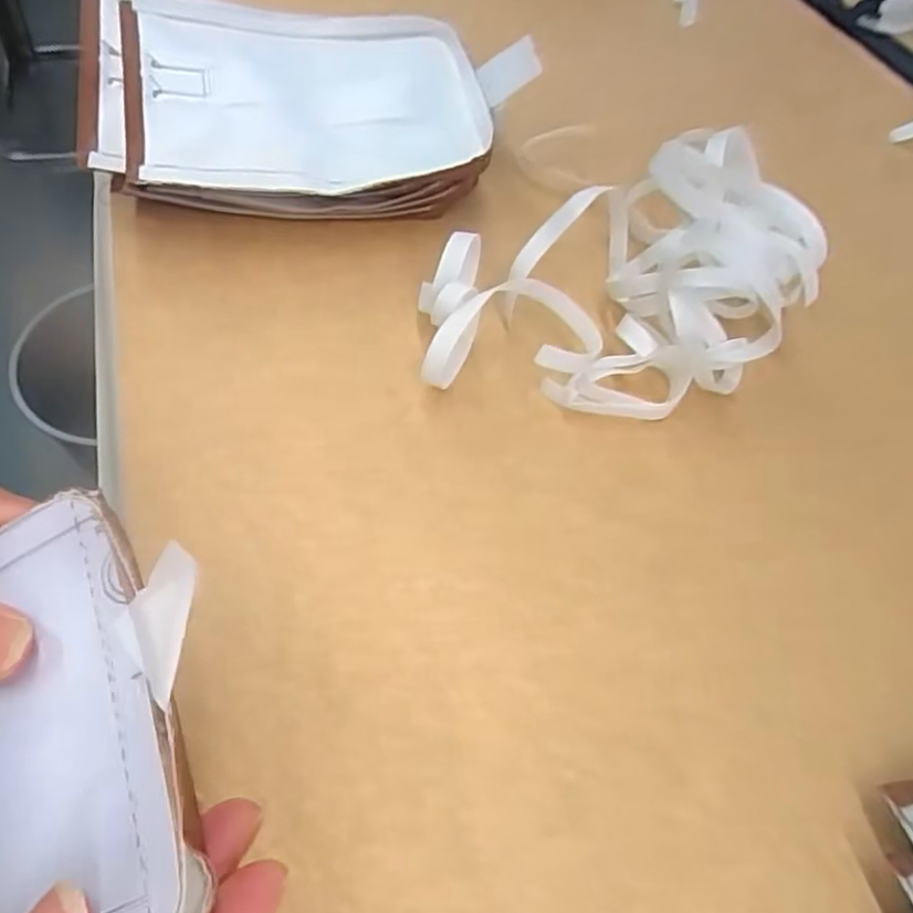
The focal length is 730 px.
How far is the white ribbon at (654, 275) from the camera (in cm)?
33.2
